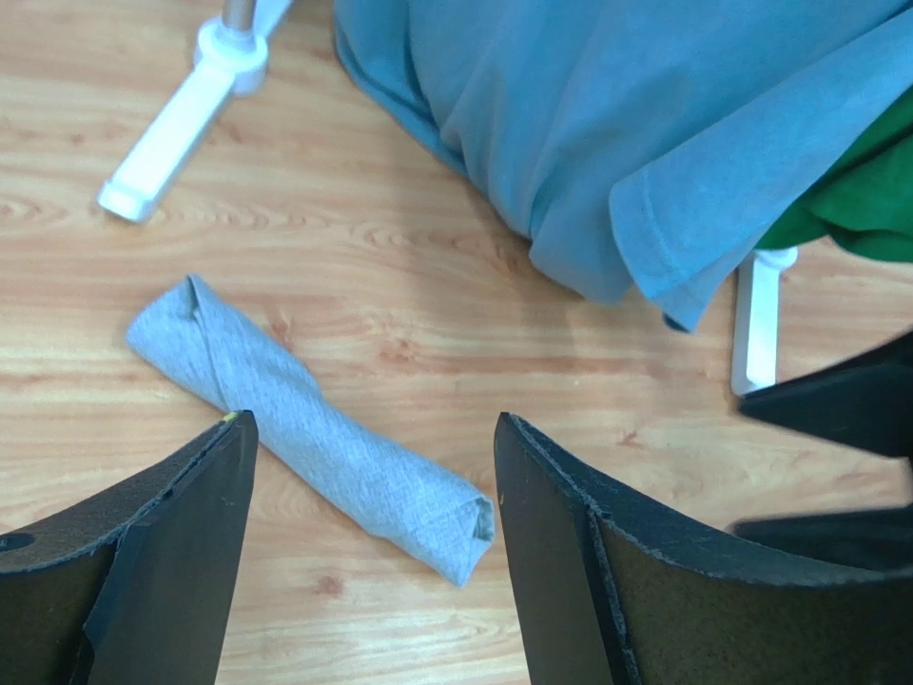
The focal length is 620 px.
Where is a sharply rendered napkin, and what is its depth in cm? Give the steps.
Pixel: (414, 505)
Opposite edges: (151, 304), (482, 555)
Span in the image = √((482 − 151)² + (555 − 304)²) = 415 px
True span ≈ 25.5 cm
Distance = focal length × true span / span in the image = 620 × 25.5 / 415 = 38.1 cm
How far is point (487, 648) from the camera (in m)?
0.390
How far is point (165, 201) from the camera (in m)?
0.453
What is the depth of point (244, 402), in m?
0.371
